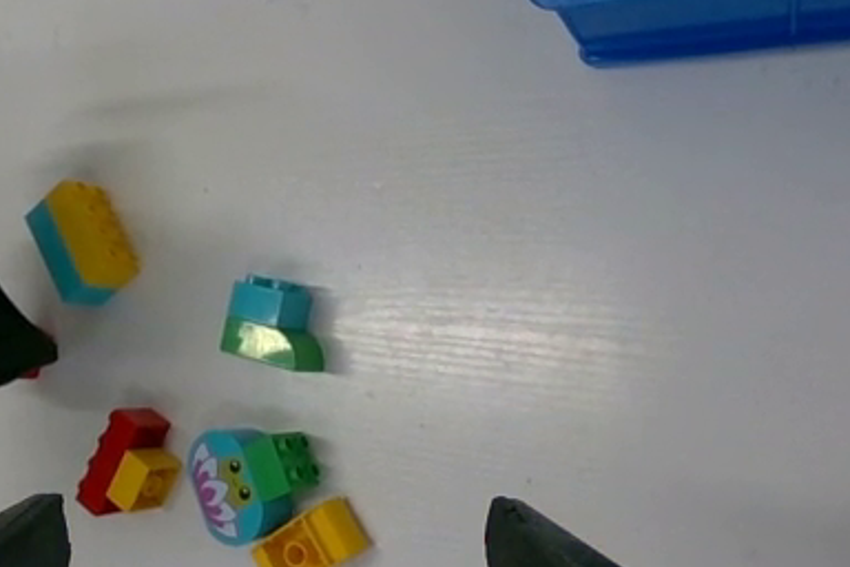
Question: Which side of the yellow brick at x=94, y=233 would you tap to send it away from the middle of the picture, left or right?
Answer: right

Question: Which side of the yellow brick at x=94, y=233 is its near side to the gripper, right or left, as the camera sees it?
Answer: right

